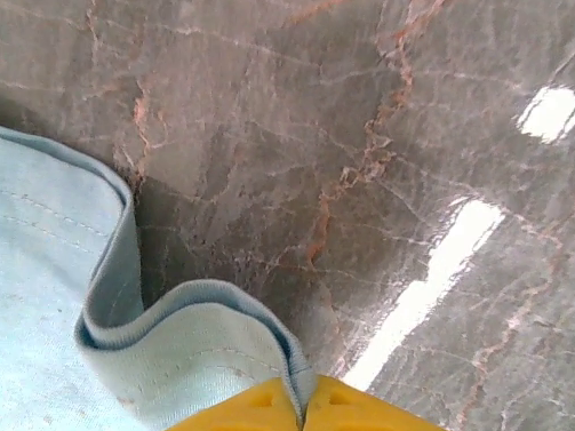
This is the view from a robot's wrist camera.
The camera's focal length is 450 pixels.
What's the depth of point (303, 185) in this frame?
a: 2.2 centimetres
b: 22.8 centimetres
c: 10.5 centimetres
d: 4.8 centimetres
c
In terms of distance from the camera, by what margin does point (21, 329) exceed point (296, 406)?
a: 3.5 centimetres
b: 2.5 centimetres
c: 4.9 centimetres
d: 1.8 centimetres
c
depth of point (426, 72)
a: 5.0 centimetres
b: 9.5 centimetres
b
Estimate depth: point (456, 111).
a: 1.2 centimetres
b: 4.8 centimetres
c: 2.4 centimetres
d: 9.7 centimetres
d
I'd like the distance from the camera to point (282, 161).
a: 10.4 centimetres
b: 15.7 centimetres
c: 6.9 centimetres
a
